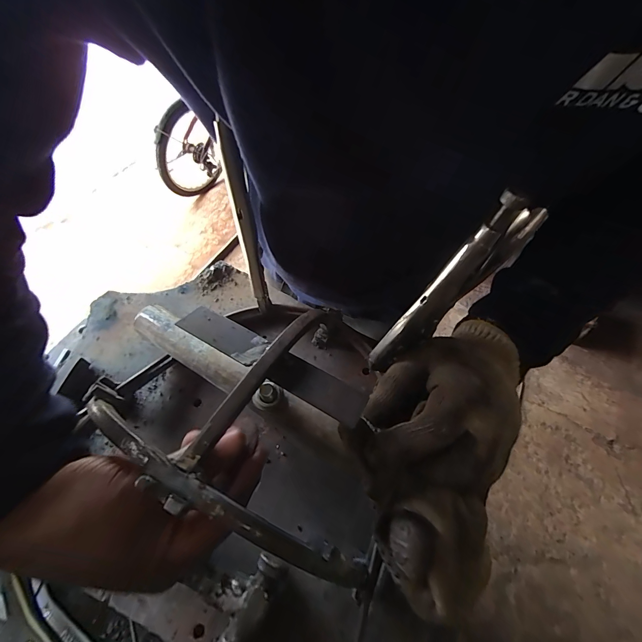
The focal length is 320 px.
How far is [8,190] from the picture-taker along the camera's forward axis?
8.13 inches

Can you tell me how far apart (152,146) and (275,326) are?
1.546 meters

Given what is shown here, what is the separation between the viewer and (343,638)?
225 mm

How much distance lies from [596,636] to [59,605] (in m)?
1.227

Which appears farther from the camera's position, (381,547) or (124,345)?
(124,345)

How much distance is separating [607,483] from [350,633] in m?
1.208

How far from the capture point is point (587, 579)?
35.41 inches

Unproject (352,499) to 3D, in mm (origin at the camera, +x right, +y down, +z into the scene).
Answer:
(25, 141, 257)

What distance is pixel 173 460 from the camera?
0.553ft

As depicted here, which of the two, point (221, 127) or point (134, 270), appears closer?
point (221, 127)

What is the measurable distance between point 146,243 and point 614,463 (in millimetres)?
2017

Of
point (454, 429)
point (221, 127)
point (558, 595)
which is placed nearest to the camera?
point (454, 429)

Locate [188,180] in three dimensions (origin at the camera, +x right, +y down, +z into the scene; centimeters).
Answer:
(-69.4, -73.7, 170.4)

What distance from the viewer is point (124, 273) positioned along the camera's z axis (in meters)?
1.429

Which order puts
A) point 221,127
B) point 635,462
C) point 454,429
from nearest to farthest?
1. point 454,429
2. point 221,127
3. point 635,462

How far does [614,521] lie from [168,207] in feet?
7.024

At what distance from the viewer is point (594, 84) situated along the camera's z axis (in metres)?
0.142

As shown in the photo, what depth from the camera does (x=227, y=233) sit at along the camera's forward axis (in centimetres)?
157.2

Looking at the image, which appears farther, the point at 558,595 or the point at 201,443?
the point at 558,595

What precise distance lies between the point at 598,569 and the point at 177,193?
85.99 inches

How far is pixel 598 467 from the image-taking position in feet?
3.417

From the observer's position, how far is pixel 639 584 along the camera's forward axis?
898 millimetres

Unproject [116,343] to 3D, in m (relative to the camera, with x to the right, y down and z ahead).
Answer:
(-0.209, 0.022, 0.331)
